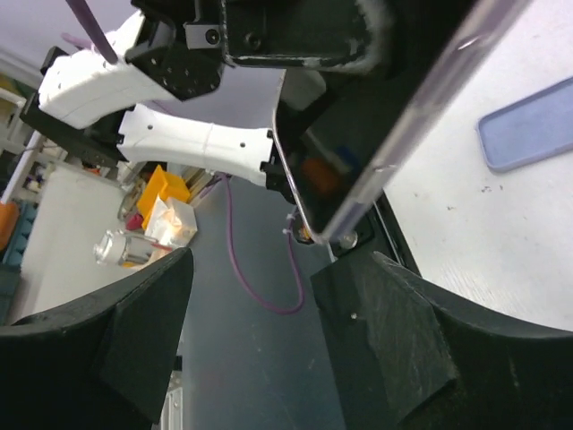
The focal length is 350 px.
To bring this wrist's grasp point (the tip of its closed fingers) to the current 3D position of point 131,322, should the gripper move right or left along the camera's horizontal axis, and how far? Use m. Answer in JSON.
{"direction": "left", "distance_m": 0.036}

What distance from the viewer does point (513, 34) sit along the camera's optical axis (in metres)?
0.422

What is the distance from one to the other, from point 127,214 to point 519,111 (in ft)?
8.501

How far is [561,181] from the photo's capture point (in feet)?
1.098

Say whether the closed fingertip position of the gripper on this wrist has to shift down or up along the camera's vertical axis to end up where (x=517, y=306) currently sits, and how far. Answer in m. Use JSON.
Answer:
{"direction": "down", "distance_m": 0.069}

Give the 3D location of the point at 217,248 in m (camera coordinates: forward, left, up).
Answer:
(0.748, 0.143, -0.074)

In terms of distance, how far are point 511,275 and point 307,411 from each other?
11.78 inches

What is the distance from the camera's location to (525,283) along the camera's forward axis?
0.329m

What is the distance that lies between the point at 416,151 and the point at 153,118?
344mm

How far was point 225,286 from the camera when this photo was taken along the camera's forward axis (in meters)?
0.684

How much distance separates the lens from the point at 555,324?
0.303m

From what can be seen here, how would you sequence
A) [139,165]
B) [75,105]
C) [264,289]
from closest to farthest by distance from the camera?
[75,105], [264,289], [139,165]

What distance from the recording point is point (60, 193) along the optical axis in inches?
95.34

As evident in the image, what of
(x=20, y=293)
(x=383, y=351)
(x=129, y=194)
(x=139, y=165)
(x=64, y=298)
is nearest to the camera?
(x=383, y=351)

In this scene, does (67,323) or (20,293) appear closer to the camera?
(67,323)

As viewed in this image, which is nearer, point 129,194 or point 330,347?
point 330,347

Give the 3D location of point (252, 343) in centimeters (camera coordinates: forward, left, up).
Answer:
(57.5, 5.2, -21.2)

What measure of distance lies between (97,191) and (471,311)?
115.97 inches

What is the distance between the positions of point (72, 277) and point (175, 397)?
5.954ft

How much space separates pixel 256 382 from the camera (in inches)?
21.29

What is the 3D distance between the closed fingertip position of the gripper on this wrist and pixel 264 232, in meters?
0.502

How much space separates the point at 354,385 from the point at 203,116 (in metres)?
0.603

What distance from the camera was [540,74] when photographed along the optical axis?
38.3 centimetres

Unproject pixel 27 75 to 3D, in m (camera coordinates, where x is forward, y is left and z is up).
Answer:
(0.581, 0.429, 0.230)

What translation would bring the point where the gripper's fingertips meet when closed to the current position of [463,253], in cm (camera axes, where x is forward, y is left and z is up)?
(23.1, -19.7, -2.4)

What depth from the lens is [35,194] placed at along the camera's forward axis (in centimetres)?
231.6

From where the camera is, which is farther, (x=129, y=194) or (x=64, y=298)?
(x=129, y=194)
